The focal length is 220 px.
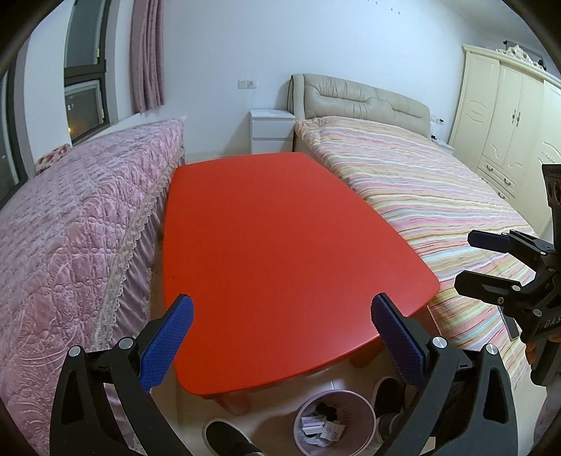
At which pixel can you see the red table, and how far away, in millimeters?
[274,246], 428 millimeters

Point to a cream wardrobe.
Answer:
(508, 116)

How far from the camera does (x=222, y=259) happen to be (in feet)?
1.28

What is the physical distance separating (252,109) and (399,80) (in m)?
1.68

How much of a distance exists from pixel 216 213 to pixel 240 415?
2.054 ft

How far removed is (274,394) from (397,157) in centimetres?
142.6

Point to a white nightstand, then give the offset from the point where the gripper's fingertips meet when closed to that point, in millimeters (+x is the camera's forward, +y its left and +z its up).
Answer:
[272, 135], offset (1502, 89, 873)

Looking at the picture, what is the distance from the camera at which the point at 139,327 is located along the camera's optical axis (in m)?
0.33

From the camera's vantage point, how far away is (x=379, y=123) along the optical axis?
164.8 centimetres

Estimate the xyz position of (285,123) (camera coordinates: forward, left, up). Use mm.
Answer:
(1574, -23, 925)

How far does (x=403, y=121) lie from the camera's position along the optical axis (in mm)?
1742

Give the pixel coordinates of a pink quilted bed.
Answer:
(70,228)

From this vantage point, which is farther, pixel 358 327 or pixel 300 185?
pixel 300 185

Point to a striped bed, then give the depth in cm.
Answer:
(438, 196), 82.2 cm

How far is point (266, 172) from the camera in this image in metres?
0.68

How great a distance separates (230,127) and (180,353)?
2.04 metres

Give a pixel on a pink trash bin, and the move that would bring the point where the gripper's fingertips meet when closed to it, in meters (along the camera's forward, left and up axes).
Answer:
(335, 419), offset (0.347, -0.162, -0.529)

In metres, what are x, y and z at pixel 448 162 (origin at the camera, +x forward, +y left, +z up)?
(1.393, -1.454, 0.662)

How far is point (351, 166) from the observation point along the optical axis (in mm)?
948

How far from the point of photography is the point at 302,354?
26.9 cm

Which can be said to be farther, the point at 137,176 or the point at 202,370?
the point at 137,176

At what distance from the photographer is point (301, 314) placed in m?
0.32

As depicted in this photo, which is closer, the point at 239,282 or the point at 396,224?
the point at 239,282
